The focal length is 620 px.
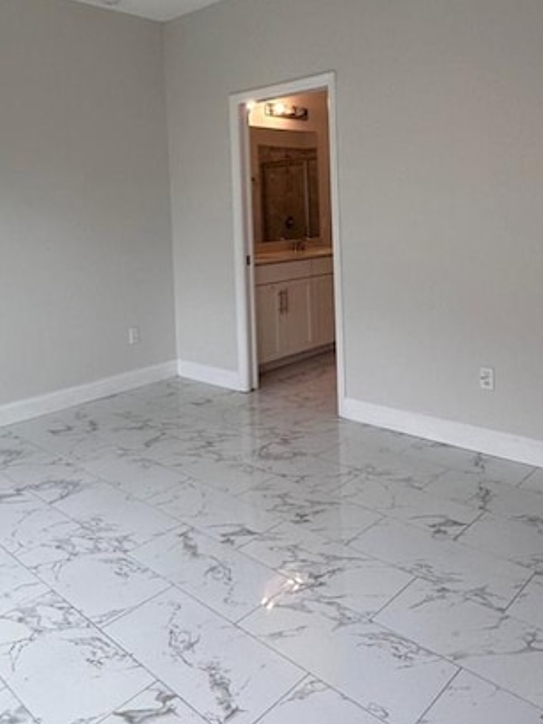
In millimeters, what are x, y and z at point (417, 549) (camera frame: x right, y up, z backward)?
(557, -678, -2656)

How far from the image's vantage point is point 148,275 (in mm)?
4800

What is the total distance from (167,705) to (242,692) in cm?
21

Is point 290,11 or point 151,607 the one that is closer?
point 151,607

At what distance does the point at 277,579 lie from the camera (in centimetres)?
247

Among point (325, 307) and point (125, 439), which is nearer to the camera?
point (125, 439)

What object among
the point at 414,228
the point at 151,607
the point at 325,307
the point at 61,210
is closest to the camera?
the point at 151,607

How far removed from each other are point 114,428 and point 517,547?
2.40m

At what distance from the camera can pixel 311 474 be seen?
10.9 ft

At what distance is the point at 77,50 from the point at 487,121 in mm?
2799

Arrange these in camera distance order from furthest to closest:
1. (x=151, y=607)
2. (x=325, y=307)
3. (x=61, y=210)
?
(x=325, y=307)
(x=61, y=210)
(x=151, y=607)

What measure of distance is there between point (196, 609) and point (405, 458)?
1.58 m

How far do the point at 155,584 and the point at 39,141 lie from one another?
9.58 feet

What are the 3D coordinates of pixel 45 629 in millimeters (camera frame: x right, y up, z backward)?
(-746, -829, -2212)

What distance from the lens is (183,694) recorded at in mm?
1946

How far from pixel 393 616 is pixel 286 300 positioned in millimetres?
3227

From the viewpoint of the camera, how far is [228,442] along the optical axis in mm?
3775

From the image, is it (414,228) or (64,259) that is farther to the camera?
(64,259)

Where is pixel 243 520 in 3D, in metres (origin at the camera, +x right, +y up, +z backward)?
(-0.13, -0.64, -2.89)

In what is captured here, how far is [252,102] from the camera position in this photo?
4.10m

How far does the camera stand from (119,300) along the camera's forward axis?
4.63 metres

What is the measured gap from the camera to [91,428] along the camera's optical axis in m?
4.04

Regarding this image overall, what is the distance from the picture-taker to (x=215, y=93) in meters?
4.27
